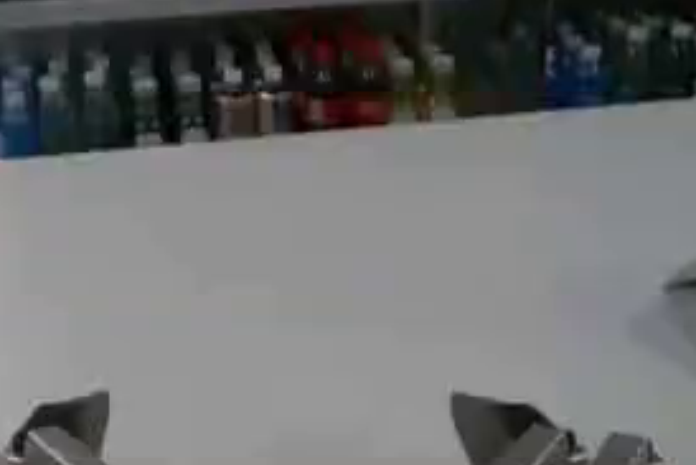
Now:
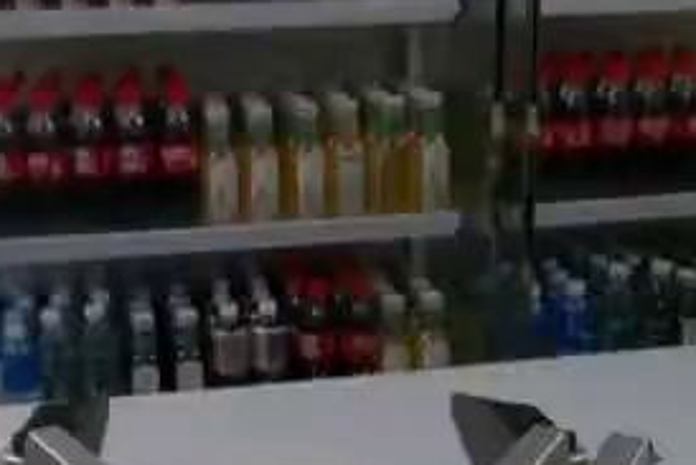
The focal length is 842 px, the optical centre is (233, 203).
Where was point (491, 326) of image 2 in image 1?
[500, 89]
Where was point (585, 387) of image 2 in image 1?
[615, 136]
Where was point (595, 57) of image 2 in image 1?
out of view
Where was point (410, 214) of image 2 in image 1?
out of view
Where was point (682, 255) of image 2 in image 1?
out of view
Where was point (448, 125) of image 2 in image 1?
out of view
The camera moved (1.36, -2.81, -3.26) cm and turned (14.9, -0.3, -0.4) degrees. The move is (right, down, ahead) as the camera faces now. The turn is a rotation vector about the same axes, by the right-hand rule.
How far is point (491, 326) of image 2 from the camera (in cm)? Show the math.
In image 1: (500, 89)
Lens distortion: small
Without the rotation = (500, 89) rotated by (-14.9, 0.3, 0.4) degrees = (505, 311)
Disparity in y = 311 − 326 = -15 px
Pixels from centre = 311 − 203 = 108 px
Depth = (focal length × move down − pixels from centre × move ahead) ÷ disparity = (842 × (-2.81) − 108 × (-3.26)) ÷ (-15) = (-2366.02 − (-352.08)) ÷ (-15) = -2013.94 ÷ (-15) = 134.3 cm
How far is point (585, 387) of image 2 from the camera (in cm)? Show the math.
In image 1: (615, 136)
Lens distortion: small
Without the rotation = (615, 136) rotated by (-14.9, 0.3, 0.4) degrees = (625, 360)
Disparity in x = 625 − 585 = 40 px
Pixels from centre = 625 − 233 = 392 px
Depth = (focal length × move right − pixels from centre × move ahead) ÷ disparity = (842 × 1.36 − 392 × (-3.26)) ÷ 40 = (1145.12 − (-1277.92)) ÷ 40 = 2423.04 ÷ 40 = 60.6 cm
